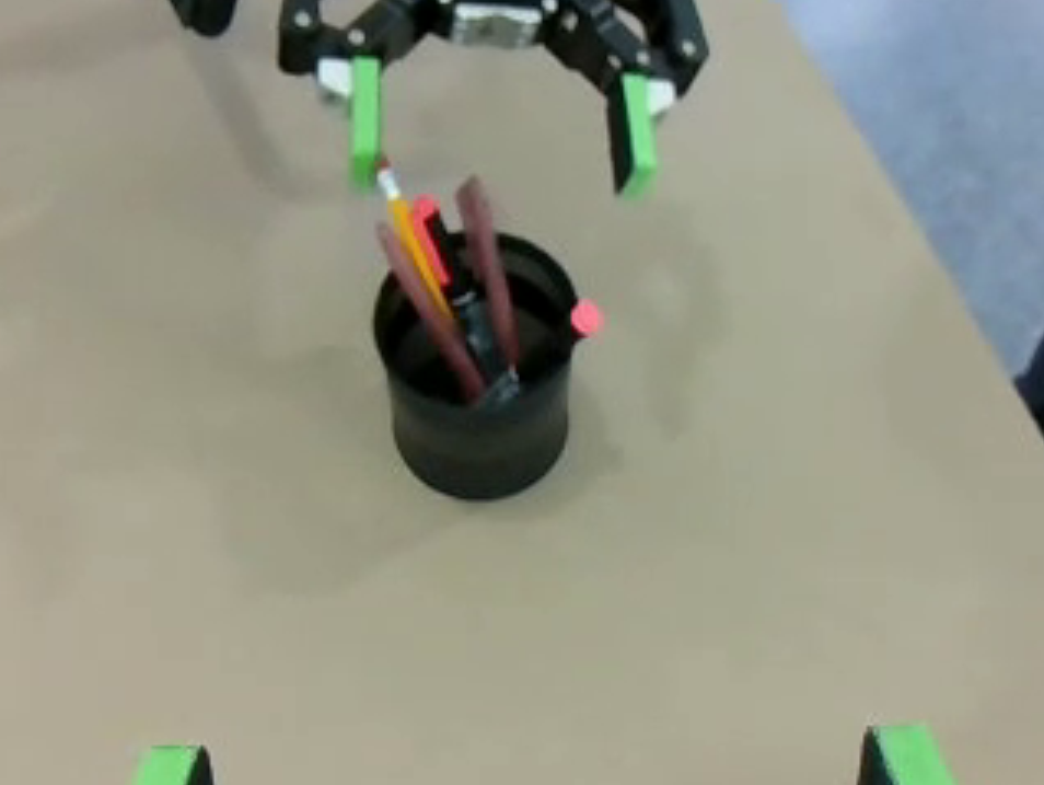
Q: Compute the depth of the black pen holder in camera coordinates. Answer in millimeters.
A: 493 mm
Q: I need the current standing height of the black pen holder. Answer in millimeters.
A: 92 mm
